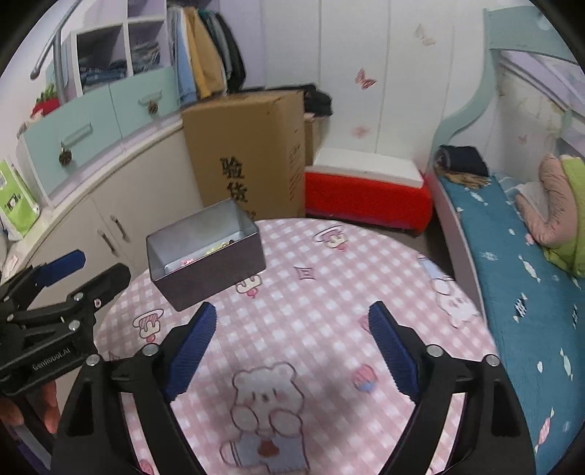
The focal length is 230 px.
Distance of point <410, 174> from the lens? Reply in plain English. -> Seen from the camera, point <410, 174> lies at a depth of 114.3 cm.
Nearer to camera: point <297, 326>, or point <387, 216>? Reply in plain English. -> Out of point <297, 326> and point <387, 216>, closest to the camera is point <297, 326>.
Depth check: is point <389, 392> in front of point <135, 172> from the camera's point of view? (Y/N) -> Y
Range to point <325, 397>? Reply in plain English. -> From the lens, point <325, 397> is about 18.9 cm away.
how far point <387, 216> from point <135, 172>
Reply in plain English. -> The segment joining point <387, 216> and point <135, 172> has a length of 128.8 cm.
